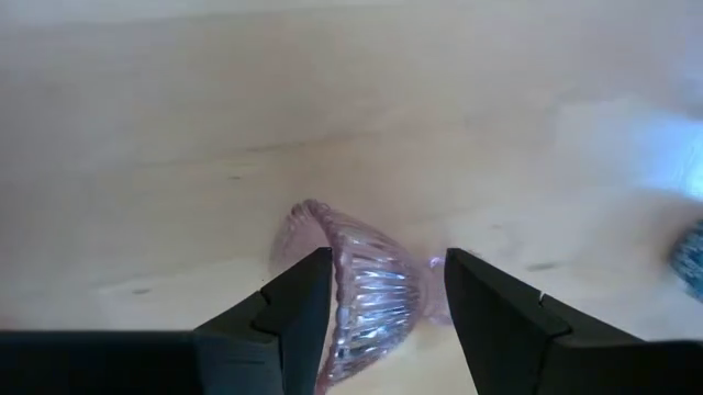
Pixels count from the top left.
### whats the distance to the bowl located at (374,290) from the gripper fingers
Distance from the claw tips to the bowl located at (374,290) is estimated at 0.052 m.

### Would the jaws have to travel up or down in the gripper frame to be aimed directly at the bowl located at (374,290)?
To aim directly at the bowl located at (374,290), the end effector must shift, in its own frame, down.

